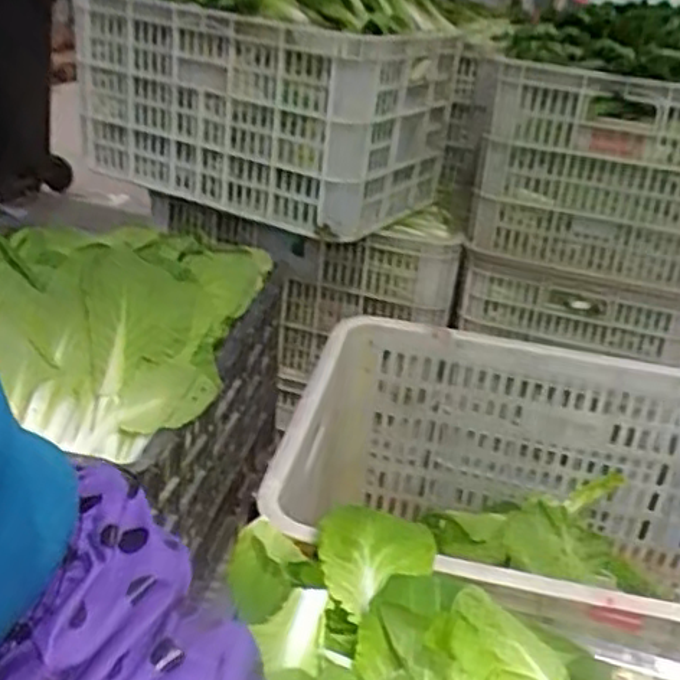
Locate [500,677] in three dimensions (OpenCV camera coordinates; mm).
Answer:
(102, 215, 512)

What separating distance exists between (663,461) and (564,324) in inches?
15.55

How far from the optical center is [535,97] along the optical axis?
113.5 centimetres

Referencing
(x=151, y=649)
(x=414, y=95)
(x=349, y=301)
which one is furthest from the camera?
(x=349, y=301)

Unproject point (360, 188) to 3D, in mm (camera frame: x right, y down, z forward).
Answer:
(31, -224, 1184)

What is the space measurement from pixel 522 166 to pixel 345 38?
32.2cm

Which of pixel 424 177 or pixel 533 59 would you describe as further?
pixel 424 177

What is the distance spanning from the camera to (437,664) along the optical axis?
0.510 metres

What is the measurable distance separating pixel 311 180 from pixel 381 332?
0.321 metres

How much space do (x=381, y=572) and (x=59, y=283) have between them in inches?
15.27

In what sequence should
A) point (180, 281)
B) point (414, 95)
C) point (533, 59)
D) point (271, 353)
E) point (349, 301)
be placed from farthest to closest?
1. point (349, 301)
2. point (414, 95)
3. point (533, 59)
4. point (271, 353)
5. point (180, 281)

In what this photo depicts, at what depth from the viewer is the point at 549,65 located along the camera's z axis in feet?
3.637

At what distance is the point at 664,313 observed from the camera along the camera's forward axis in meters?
1.249

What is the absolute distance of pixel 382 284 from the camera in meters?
1.371

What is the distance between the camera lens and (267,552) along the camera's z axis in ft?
2.078

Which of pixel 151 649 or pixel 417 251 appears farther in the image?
pixel 417 251

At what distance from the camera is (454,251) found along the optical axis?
52.41 inches

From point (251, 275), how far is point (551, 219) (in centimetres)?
58.7

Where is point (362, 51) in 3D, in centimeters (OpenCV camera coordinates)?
(3.0, -39.0, 108.2)

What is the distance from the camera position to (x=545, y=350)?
968mm

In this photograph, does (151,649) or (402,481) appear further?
(402,481)

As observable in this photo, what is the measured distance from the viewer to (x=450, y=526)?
98.7cm

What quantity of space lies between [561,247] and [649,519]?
453 millimetres
